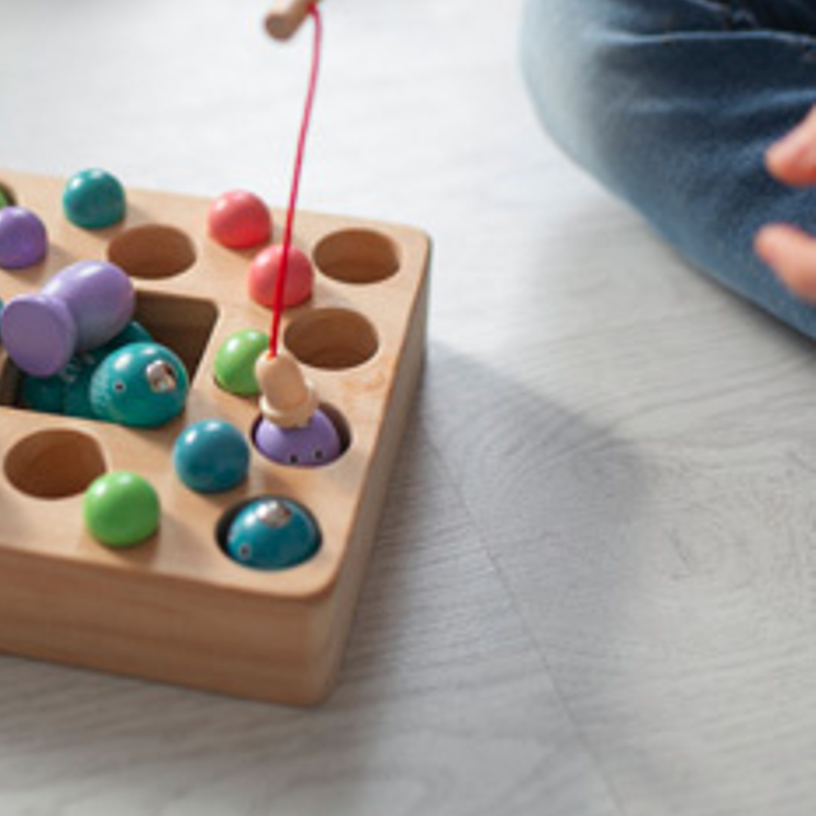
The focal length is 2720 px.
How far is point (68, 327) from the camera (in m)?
0.784
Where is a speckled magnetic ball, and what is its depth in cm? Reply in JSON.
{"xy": [271, 534], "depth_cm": 72.4}
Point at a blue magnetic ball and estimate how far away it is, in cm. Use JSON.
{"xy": [141, 386], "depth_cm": 76.2}
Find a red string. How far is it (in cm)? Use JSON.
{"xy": [295, 180], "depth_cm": 76.3}
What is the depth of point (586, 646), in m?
0.760
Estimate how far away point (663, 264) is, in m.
0.912
